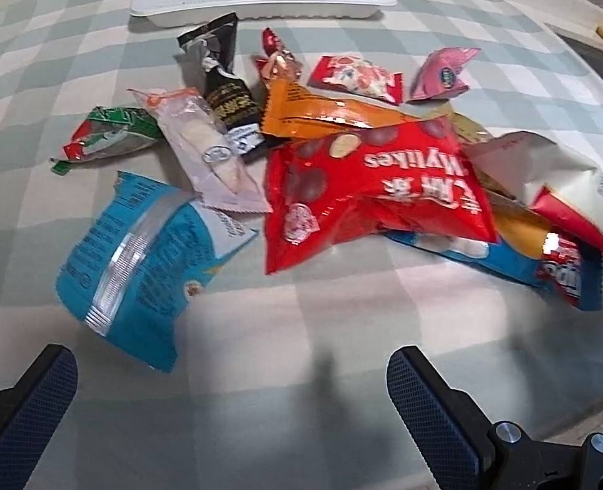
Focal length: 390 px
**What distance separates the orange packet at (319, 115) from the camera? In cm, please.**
21.0 cm

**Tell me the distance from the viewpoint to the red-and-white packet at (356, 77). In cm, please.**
27.1 cm

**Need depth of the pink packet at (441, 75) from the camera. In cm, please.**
27.2 cm

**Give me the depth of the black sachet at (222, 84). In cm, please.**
21.9 cm

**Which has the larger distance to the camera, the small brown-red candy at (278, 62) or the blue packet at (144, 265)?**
the small brown-red candy

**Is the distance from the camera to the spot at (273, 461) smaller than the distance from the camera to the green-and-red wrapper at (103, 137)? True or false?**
true

